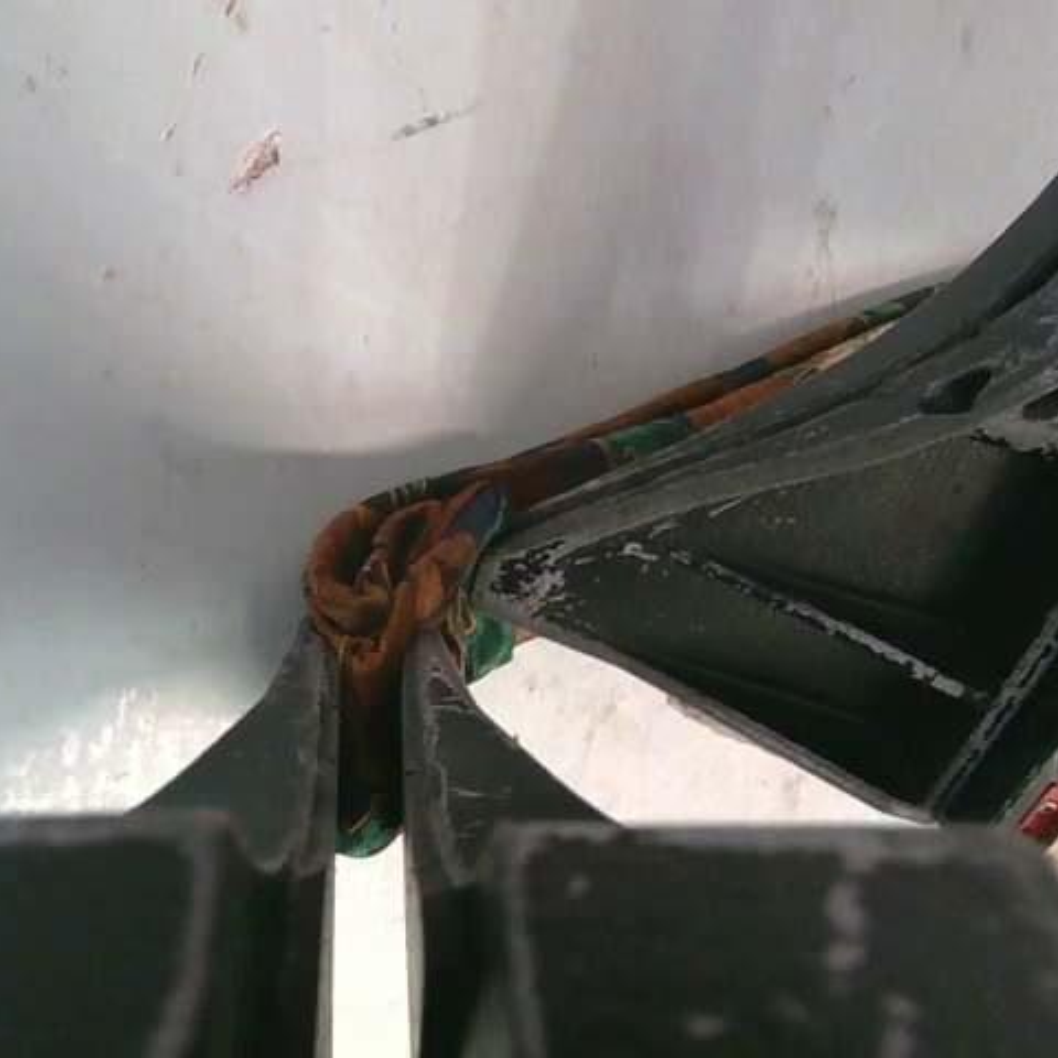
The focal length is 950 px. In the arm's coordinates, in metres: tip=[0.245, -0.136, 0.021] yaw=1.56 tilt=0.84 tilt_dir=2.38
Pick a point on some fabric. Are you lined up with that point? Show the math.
Fabric: pixel (397, 549)
Spot straight below the gripper: (321, 611)
Gap right in the picture: about 0.007 m
Gap up in the picture: about 0.013 m
Picture right, in the arm's axes = (cos(yaw), sin(yaw)) = (cos(1.56), sin(1.56)) = (0.011, 1.000)
Picture up, in the arm's axes = (-sin(yaw), cos(yaw)) = (-1.000, 0.011)
Move = gap right * picture right + gap up * picture up = 0.007 * (0.011, 1.000) + 0.013 * (-1.000, 0.011) = (-0.013, 0.007) m
New position = tip + move = (0.245, -0.136) + (-0.013, 0.007) = (0.232, -0.129) m
Distance to move = sqrt((-0.013)^2 + 0.007^2) = 0.015 m
Lined up (within 0.02 m)? 0.015 < 0.02, so yes
